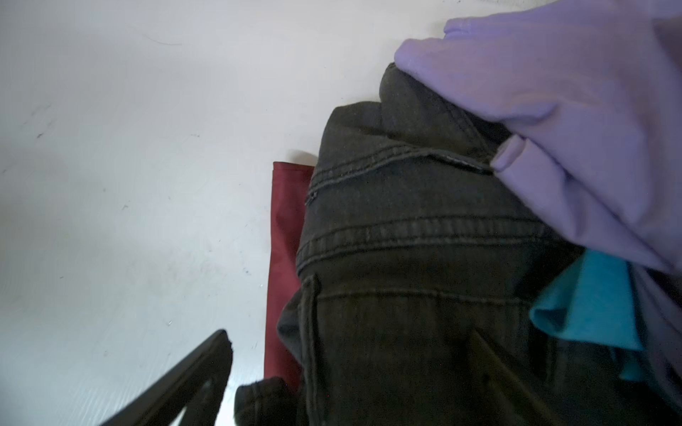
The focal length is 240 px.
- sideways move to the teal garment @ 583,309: right 3.9 in
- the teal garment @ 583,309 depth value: 3.8 in
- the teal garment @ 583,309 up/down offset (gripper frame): up 0.3 in
